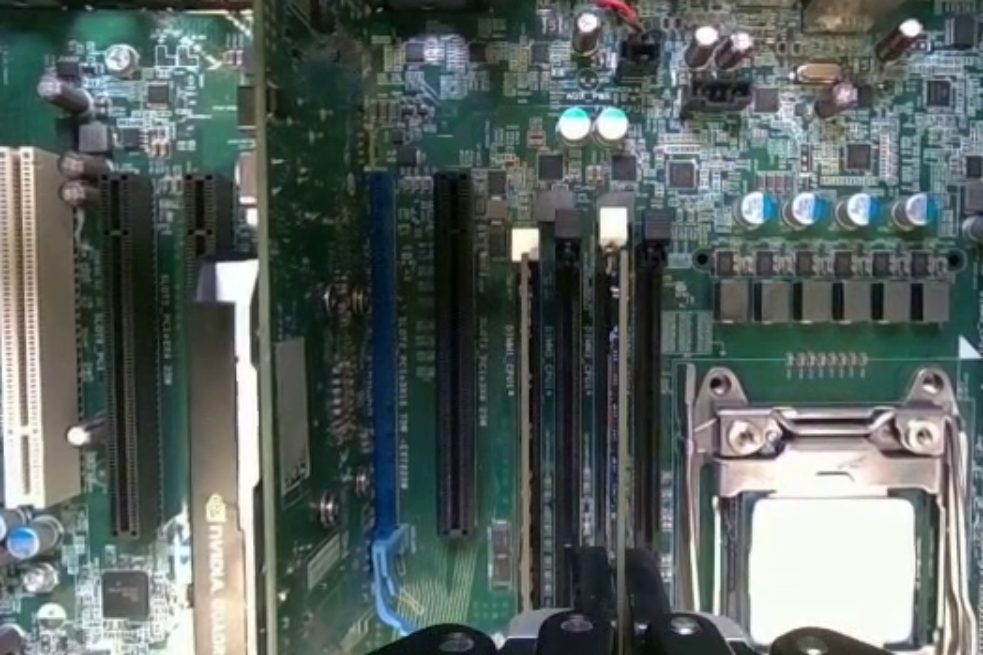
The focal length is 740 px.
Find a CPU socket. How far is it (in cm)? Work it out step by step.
Pixel: (831, 541)
Endpoints: (713, 523), (967, 523)
Apparent size = 967 − 713 = 254 px
Real size ≈ 6.7 cm
Depth = focal length × real size ÷ apparent size = 740 × 6.7 ÷ 254 = 19.5 cm
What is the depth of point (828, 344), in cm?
19.1
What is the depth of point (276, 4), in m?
0.120
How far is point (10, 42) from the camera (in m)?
0.183
